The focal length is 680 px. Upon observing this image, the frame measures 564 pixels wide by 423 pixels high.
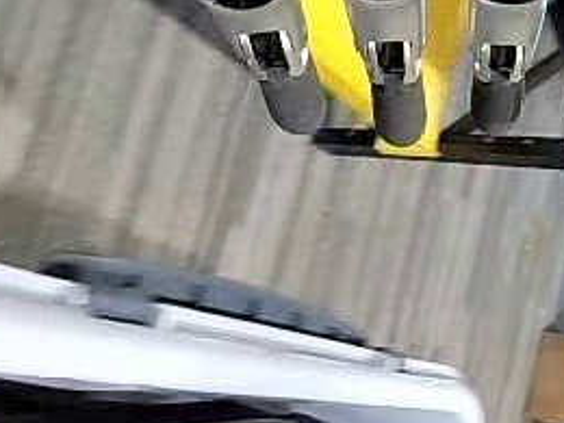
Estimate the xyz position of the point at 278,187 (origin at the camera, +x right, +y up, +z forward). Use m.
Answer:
(-0.002, 0.028, 0.857)

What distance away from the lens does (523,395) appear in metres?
1.309

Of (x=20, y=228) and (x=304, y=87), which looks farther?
(x=20, y=228)

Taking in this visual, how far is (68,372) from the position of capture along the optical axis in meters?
0.198

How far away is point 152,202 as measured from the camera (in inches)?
29.13

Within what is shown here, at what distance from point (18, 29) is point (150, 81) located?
0.124m

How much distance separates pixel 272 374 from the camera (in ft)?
0.855

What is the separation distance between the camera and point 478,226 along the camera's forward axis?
118.3cm

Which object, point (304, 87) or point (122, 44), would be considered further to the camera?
point (122, 44)

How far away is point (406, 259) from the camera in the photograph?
1.034m

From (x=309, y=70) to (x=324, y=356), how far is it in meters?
0.159

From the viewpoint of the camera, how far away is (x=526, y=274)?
131.3 centimetres

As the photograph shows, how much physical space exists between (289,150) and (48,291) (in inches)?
26.74

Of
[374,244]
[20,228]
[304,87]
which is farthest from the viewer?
[374,244]

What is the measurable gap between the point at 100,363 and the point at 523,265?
4.015 ft

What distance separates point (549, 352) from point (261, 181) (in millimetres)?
806

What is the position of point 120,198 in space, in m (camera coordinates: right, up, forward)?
(-0.150, 0.010, 0.717)

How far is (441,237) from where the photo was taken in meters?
1.104

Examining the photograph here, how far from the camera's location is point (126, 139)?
72.1cm

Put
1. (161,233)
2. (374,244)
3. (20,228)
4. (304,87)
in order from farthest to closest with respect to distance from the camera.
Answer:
(374,244), (161,233), (20,228), (304,87)

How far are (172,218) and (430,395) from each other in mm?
449

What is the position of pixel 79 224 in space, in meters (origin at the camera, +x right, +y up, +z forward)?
(-0.180, -0.015, 0.688)
